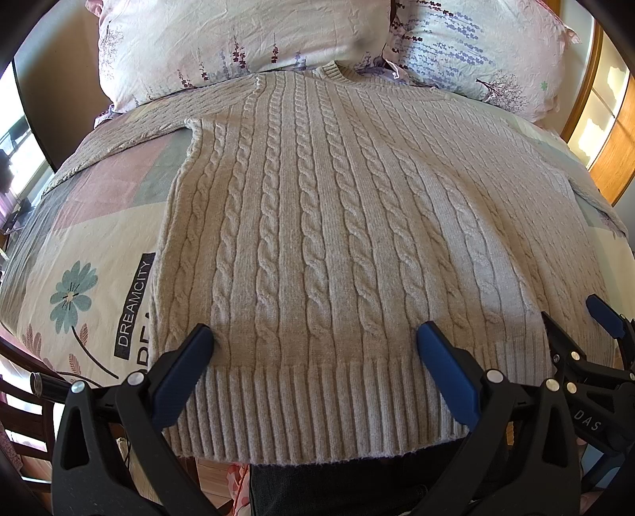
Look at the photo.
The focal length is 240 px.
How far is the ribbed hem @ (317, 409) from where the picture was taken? 87 mm
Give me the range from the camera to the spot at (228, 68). 331 mm
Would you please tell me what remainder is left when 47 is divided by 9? The remainder is 2 when 47 is divided by 9.
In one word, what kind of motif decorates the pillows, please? Floral
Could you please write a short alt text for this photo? A beige knitted sweater lies spread out on a bed in front of robotic grippers.
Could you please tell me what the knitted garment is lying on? On the bed
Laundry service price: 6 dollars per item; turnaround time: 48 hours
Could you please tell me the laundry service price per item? The laundry service price is 6 dollars per item.
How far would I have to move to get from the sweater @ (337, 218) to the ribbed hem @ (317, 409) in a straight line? 98 mm
